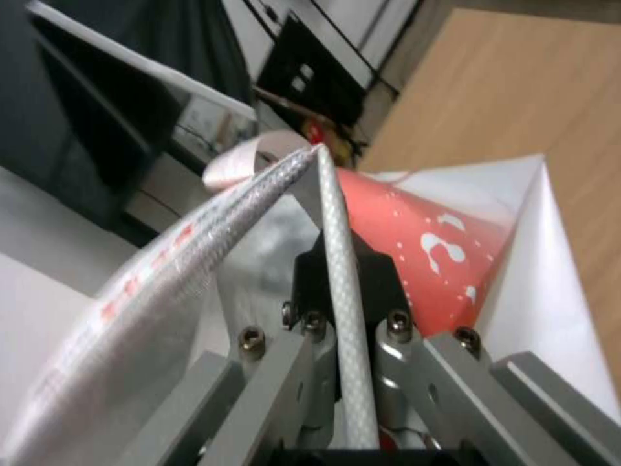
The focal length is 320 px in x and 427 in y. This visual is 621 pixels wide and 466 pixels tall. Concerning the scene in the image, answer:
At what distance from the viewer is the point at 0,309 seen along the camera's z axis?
720mm

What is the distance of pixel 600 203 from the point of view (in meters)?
0.263

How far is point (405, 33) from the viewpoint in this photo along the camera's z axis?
8.238 ft

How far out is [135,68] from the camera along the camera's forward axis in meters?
0.997

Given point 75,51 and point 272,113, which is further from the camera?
point 272,113

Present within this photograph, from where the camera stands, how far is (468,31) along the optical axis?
514 mm

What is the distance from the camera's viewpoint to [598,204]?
26.5 centimetres

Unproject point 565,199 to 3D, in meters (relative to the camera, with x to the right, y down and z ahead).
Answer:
(0.236, -0.026, 0.289)

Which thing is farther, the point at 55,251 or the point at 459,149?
the point at 55,251

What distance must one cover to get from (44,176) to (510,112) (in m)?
0.844

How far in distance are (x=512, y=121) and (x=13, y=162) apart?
0.915m

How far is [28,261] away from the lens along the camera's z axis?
0.704m

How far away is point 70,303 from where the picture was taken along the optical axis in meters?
0.735

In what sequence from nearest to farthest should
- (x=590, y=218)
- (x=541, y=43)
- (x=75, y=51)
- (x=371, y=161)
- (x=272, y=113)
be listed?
1. (x=590, y=218)
2. (x=541, y=43)
3. (x=371, y=161)
4. (x=75, y=51)
5. (x=272, y=113)

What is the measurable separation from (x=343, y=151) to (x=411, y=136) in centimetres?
191.1

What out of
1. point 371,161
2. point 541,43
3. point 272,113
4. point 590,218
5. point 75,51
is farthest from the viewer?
point 272,113

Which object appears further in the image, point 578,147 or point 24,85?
point 24,85

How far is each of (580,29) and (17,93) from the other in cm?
103.4

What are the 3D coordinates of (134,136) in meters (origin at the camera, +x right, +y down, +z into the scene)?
(-0.502, -0.213, 0.883)

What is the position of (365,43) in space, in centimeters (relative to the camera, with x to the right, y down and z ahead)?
(43.0, -116.9, 251.7)

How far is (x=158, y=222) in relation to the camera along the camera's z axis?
915 mm

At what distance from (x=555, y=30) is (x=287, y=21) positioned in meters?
2.217

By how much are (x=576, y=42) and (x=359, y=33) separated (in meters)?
2.409
